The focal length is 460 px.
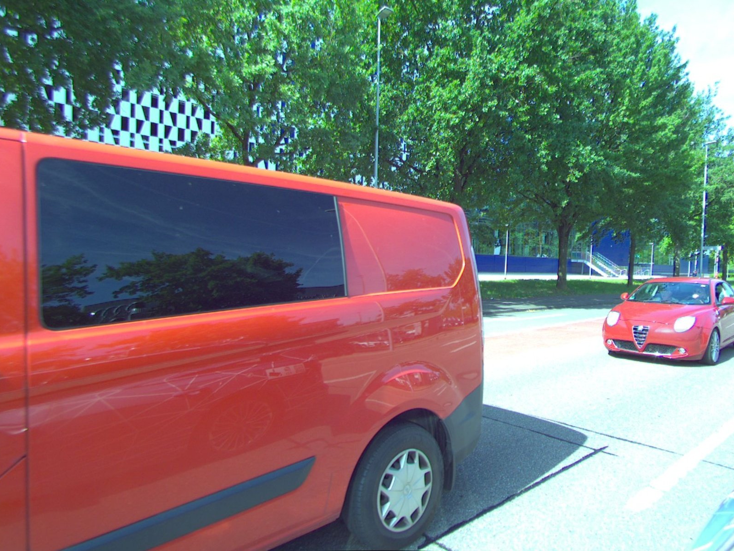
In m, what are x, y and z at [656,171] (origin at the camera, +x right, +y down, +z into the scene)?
(14.64, -5.09, 22.63)

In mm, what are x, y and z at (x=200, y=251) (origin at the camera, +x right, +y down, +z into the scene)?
(-799, -110, 2204)

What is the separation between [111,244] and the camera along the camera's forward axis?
1.72m

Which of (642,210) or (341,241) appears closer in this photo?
(341,241)

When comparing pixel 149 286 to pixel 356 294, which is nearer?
pixel 149 286

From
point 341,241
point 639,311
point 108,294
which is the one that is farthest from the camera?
point 639,311

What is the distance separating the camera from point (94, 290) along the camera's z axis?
1.63m

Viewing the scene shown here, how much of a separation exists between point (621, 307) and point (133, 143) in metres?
8.70

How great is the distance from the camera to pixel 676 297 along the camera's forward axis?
914 cm

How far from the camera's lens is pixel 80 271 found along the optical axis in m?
1.56

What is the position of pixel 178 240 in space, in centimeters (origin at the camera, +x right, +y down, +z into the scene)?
(-86, -16, 210)

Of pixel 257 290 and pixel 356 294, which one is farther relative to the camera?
pixel 356 294

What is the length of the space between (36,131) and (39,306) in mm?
615

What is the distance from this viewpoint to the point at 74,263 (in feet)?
5.03

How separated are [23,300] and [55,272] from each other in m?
0.14

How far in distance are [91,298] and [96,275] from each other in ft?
0.27

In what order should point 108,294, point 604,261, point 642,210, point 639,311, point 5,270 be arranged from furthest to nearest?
point 604,261
point 642,210
point 639,311
point 108,294
point 5,270

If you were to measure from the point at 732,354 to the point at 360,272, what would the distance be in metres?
9.03

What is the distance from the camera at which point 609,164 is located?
1813 centimetres

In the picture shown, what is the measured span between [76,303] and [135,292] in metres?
0.30

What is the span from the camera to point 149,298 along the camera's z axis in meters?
1.81

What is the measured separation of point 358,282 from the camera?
91.2 inches

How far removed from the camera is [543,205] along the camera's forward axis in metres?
25.7
